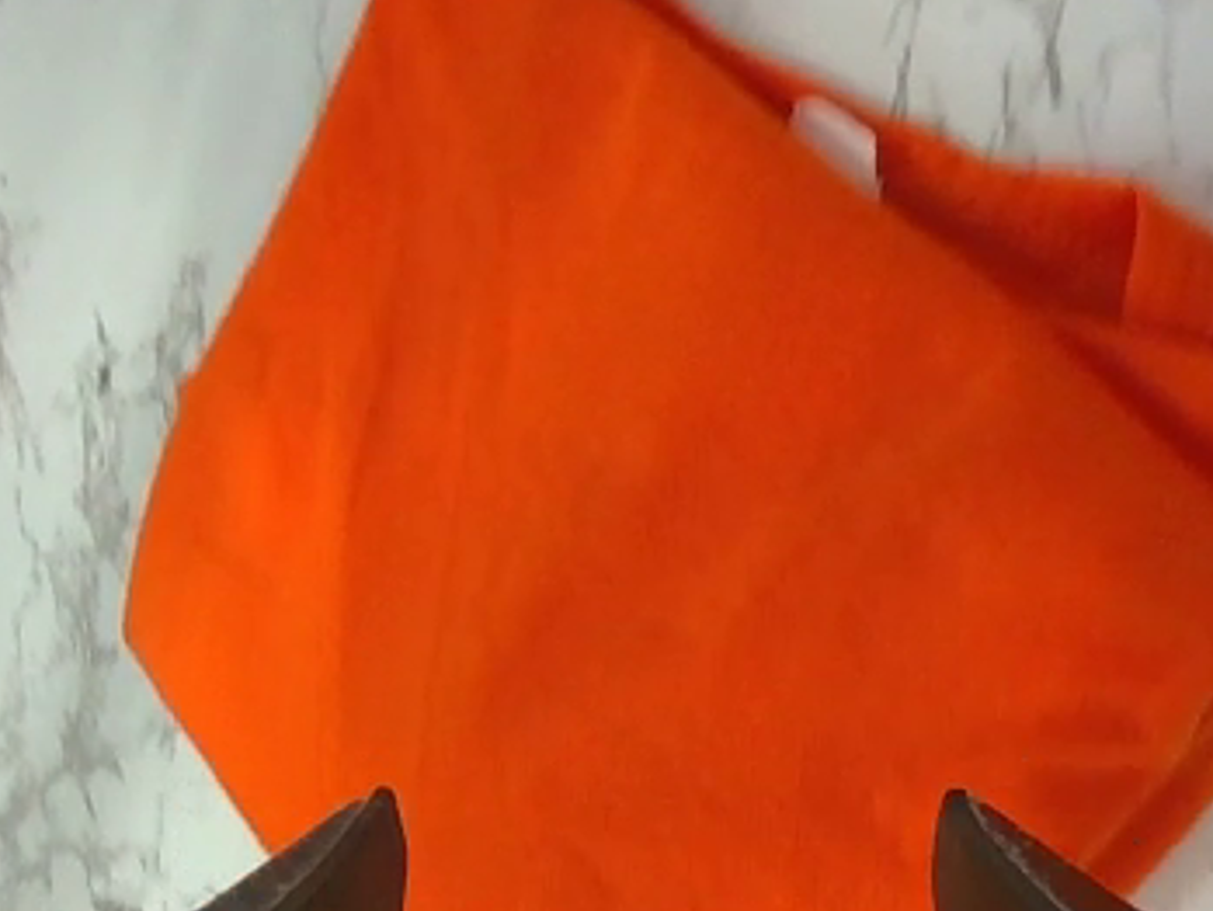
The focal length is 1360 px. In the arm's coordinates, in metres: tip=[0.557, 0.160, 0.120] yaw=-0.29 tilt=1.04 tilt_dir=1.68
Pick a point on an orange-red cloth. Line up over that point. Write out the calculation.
Orange-red cloth: at (669, 502)
Where the gripper would land: (913, 807)
Offset right in the picture ~ -0.047 m
Offset up in the picture ~ 0.052 m
Picture right, in the arm's axes = (cos(yaw), sin(yaw)) = (cos(-0.29), sin(-0.29)) = (0.958, -0.286)
Picture up, in the arm's axes = (-sin(yaw), cos(yaw)) = (0.286, 0.958)
Move = offset right * picture right + offset up * picture up = -0.047 * (0.958, -0.286) + 0.052 * (0.286, 0.958) = (-0.030, 0.063) m
New position = tip + move = (0.557, 0.160) + (-0.030, 0.063) = (0.527, 0.223) m
Distance to move = sqrt((-0.030)**2 + 0.063**2) = 0.070 m
Lined up before moving (within 0.02 m)? 0.070 >= 0.02, so no
